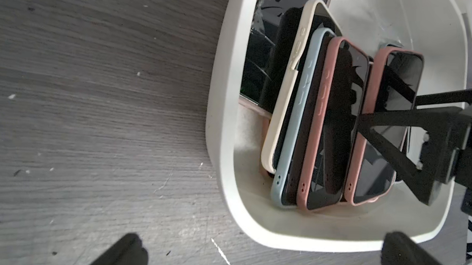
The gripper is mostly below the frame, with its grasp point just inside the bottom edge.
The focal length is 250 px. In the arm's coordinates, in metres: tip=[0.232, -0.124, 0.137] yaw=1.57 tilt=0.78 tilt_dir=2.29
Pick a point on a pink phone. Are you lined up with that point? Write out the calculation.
Pink phone: pixel (344, 77)
Where the gripper would land if lowered straight down: (163, 177)
Offset right in the picture ≈ 0.140 m
Offset up in the picture ≈ 0.074 m
Picture right, in the arm's axes = (cos(yaw), sin(yaw)) = (cos(1.57), sin(1.57)) = (0.001, 1.000)
Picture up, in the arm's axes = (-sin(yaw), cos(yaw)) = (-1.000, 0.001)
Move = offset right · picture right + offset up · picture up = 0.140 · (0.001, 1.000) + 0.074 · (-1.000, 0.001) = (-0.074, 0.140) m
New position = tip + move = (0.232, -0.124) + (-0.074, 0.140) = (0.158, 0.016) m
Distance to move = √((-0.074)² + 0.140²) = 0.158 m
Lined up (within 0.02 m)? 0.158 ≥ 0.02, so no
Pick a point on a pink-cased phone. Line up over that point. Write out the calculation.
Pink-cased phone: pixel (379, 60)
Where the gripper would land if lowered straight down: (163, 177)
Offset right in the picture ≈ 0.175 m
Offset up in the picture ≈ 0.091 m
Picture right, in the arm's axes = (cos(yaw), sin(yaw)) = (cos(1.57), sin(1.57)) = (0.001, 1.000)
Picture up, in the arm's axes = (-sin(yaw), cos(yaw)) = (-1.000, 0.001)
Move = offset right · picture right + offset up · picture up = 0.175 · (0.001, 1.000) + 0.091 · (-1.000, 0.001) = (-0.091, 0.175) m
New position = tip + move = (0.232, -0.124) + (-0.091, 0.175) = (0.141, 0.051) m
Distance to move = √((-0.091)² + 0.175²) = 0.197 m
Lined up before moving (within 0.02 m)? 0.197 ≥ 0.02, so no
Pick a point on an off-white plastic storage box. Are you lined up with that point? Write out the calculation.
Off-white plastic storage box: pixel (392, 1)
Where the gripper would land if lowered straight down: (163, 177)
Offset right in the picture ≈ 0.284 m
Offset up in the picture ≈ 0.180 m
Picture right, in the arm's axes = (cos(yaw), sin(yaw)) = (cos(1.57), sin(1.57)) = (0.001, 1.000)
Picture up, in the arm's axes = (-sin(yaw), cos(yaw)) = (-1.000, 0.001)
Move = offset right · picture right + offset up · picture up = 0.284 · (0.001, 1.000) + 0.180 · (-1.000, 0.001) = (-0.180, 0.284) m
New position = tip + move = (0.232, -0.124) + (-0.180, 0.284) = (0.052, 0.160) m
Distance to move = √((-0.180)² + 0.284²) = 0.336 m
Lined up (within 0.02 m)? 0.336 ≥ 0.02, so no
